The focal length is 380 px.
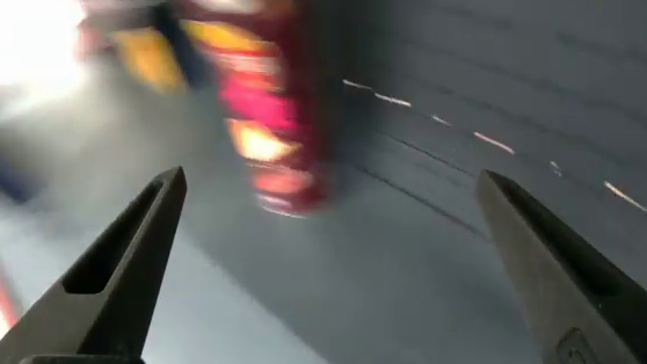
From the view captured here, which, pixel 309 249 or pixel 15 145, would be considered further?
pixel 15 145

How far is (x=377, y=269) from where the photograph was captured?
1.033 ft

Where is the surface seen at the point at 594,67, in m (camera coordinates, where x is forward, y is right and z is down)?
(0.189, 0.131, -0.055)

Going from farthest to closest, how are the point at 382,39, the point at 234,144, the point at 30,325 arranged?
the point at 234,144
the point at 382,39
the point at 30,325

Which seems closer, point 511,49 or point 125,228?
point 125,228

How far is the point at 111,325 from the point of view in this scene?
0.239 ft

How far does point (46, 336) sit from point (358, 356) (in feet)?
0.800

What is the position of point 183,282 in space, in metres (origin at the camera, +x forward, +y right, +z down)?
(0.315, -0.120, 0.086)

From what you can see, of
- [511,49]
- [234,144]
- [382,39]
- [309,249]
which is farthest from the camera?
[234,144]

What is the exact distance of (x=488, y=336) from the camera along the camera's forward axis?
27.9 centimetres

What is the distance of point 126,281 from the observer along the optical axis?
80 mm

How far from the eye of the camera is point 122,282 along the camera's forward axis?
0.077 meters

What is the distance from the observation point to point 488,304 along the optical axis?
292mm

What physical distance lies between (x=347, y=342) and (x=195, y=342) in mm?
117

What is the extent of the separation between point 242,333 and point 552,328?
0.246 meters

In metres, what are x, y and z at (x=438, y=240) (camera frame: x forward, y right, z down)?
(0.327, 0.098, 0.050)

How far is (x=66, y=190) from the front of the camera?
387 mm

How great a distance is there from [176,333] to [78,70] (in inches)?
17.68

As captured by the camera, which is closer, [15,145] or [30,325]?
[30,325]

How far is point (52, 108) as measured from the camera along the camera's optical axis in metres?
0.481

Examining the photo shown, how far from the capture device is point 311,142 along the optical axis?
28.2cm

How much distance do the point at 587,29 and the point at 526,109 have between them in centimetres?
5.1

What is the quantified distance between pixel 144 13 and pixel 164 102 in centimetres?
10.7
